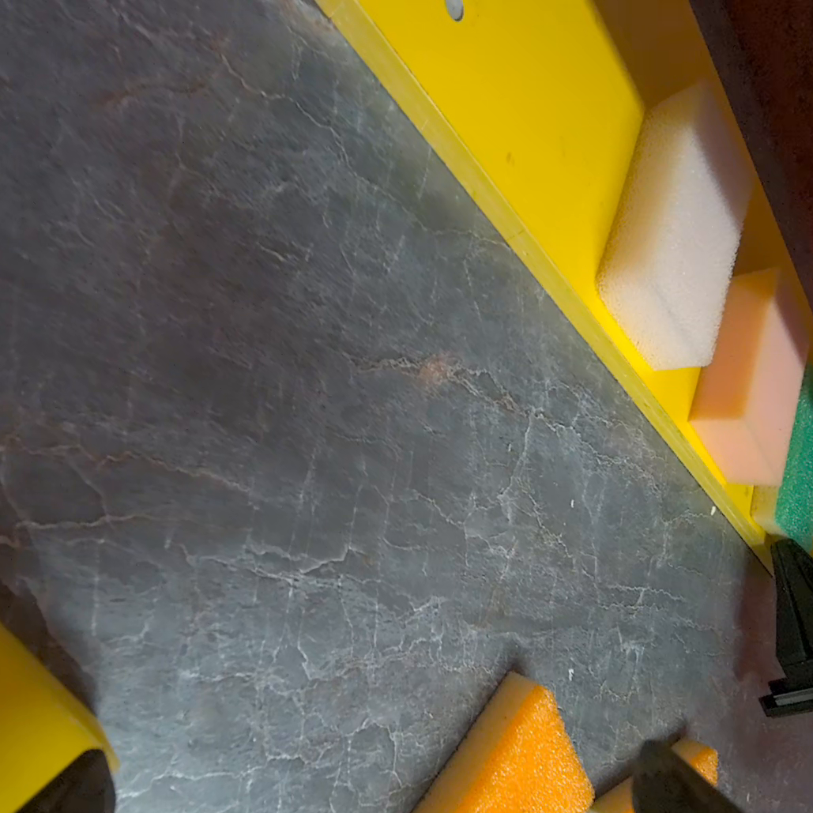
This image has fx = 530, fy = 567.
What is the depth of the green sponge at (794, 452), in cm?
36.4
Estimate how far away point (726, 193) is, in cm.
26.8
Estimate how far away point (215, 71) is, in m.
0.152
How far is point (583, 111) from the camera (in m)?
0.239
